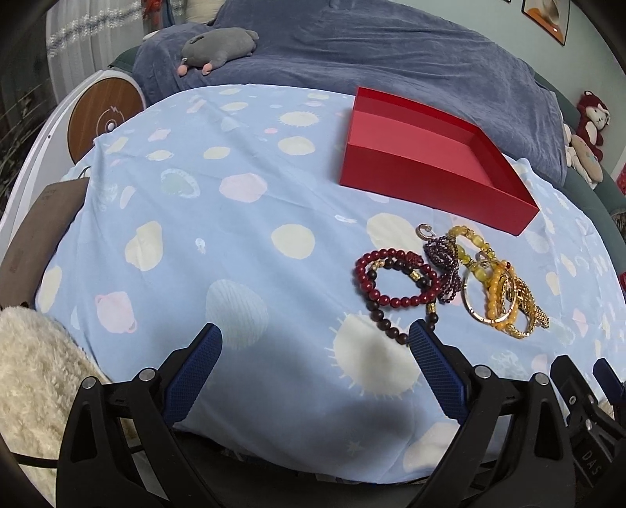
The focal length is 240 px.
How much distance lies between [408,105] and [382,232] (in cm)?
29.7

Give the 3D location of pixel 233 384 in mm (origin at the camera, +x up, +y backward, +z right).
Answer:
(-76, -120, -46)

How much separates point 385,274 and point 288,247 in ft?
0.252

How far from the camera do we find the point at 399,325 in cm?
15.3

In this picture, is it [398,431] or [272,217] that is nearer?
[398,431]

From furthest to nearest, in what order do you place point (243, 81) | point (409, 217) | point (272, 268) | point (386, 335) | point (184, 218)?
point (243, 81)
point (409, 217)
point (184, 218)
point (272, 268)
point (386, 335)

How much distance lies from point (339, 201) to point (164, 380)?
19.8 cm

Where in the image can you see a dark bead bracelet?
[385,324]

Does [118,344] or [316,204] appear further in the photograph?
[316,204]

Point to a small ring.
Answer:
[423, 231]

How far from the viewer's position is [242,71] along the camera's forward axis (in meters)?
0.752

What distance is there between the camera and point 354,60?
90.4cm

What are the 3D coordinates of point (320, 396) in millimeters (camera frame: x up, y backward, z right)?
(-82, -121, 4)

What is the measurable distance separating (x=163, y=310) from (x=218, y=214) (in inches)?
3.75

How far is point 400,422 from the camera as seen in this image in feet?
0.369

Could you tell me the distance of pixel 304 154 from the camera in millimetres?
265

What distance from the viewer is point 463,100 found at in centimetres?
82.9

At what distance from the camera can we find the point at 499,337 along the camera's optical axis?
0.148m

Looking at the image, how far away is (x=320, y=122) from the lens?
329 millimetres
